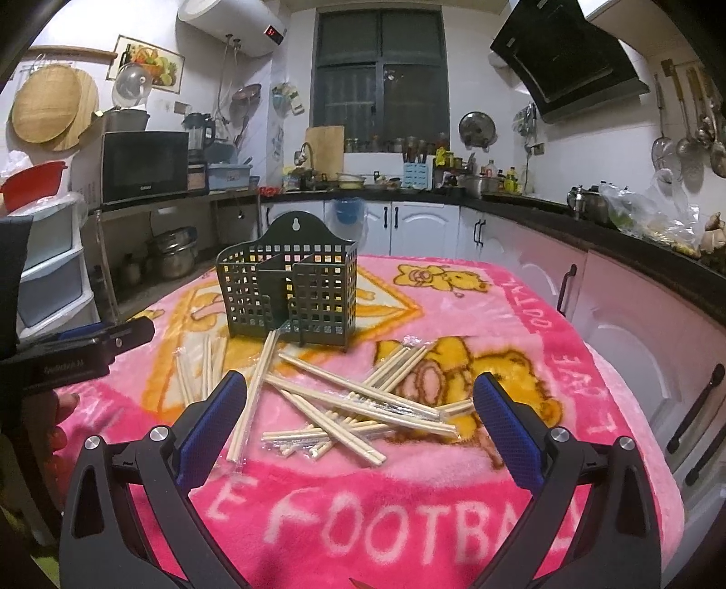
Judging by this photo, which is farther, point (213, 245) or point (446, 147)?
point (446, 147)

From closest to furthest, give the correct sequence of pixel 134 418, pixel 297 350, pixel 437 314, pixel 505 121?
pixel 134 418, pixel 297 350, pixel 437 314, pixel 505 121

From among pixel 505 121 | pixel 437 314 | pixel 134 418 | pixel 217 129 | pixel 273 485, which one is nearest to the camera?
pixel 273 485

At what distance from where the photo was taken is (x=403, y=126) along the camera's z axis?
6.373 feet

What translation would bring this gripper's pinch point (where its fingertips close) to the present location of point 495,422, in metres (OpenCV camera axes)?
(0.047, 0.008, -0.045)

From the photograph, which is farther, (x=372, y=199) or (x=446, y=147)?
(x=446, y=147)

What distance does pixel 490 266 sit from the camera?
2.346ft

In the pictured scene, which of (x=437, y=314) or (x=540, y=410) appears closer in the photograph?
(x=540, y=410)

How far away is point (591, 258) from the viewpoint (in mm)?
381

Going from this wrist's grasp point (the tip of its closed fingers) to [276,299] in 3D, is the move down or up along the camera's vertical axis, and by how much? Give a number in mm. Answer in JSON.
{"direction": "up", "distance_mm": 35}

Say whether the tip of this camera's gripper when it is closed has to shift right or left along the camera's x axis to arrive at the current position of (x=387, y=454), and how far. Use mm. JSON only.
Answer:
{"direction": "right", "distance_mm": 20}

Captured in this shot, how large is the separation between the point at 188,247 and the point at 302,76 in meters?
1.829

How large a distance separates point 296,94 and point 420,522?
2.589 metres

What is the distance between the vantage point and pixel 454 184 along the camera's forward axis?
72.50 inches

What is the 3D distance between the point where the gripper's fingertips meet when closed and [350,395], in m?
0.141

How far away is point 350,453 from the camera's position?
19.6 centimetres

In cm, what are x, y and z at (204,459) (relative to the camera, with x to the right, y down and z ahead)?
(-4.8, 4.9, 6.5)

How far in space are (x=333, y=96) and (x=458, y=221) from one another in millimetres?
1626

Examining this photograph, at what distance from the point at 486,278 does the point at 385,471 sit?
0.549m

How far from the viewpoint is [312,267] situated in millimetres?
309

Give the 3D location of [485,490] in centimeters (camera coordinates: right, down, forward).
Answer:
(9.0, 14.0, 15.0)

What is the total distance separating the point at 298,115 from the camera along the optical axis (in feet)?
6.288

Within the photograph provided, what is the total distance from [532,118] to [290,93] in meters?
1.869

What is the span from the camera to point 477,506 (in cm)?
14.1

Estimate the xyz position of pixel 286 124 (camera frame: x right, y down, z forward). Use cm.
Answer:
(-61.8, -145.7, 194.9)

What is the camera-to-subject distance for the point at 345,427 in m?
0.213
